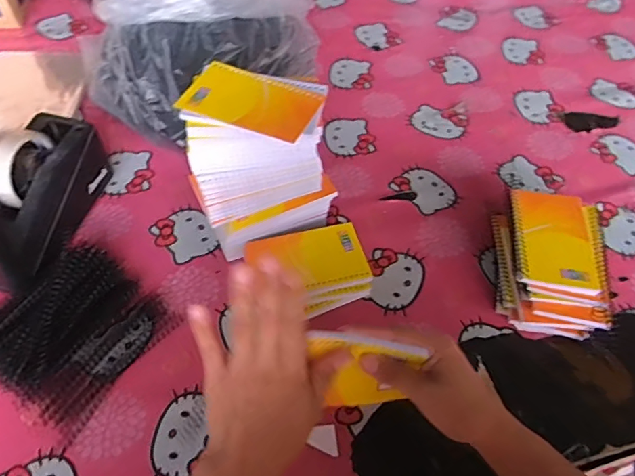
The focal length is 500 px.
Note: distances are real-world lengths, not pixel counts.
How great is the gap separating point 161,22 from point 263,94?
0.215 m

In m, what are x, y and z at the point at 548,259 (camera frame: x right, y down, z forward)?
(0.254, 0.024, 0.552)

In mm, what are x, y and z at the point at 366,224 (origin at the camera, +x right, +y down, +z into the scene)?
(64, -18, 654)

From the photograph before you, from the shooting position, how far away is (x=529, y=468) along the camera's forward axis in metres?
0.400

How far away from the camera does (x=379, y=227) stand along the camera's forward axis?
0.653m

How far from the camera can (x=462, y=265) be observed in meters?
0.621

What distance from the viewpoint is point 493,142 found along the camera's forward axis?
75.7 centimetres

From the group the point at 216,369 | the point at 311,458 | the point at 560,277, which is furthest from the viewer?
the point at 560,277

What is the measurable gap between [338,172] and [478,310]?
26.7 cm

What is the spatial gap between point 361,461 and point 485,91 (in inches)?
24.81

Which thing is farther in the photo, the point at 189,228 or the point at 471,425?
the point at 189,228

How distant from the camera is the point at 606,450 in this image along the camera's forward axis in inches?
19.69

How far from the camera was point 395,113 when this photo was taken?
78.8 centimetres

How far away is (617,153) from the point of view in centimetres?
78.1

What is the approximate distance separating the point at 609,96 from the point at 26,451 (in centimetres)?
96.9

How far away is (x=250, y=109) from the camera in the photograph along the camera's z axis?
1.612ft

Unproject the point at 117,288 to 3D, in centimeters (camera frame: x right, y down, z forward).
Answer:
(-22.7, 5.8, 56.6)

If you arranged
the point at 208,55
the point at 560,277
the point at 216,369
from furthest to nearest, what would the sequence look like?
the point at 208,55
the point at 560,277
the point at 216,369

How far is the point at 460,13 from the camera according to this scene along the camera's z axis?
980mm

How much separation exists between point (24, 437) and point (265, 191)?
0.335 meters

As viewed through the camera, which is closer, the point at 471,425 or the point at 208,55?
the point at 471,425

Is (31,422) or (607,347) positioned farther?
(607,347)

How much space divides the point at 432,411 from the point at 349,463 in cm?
12.4
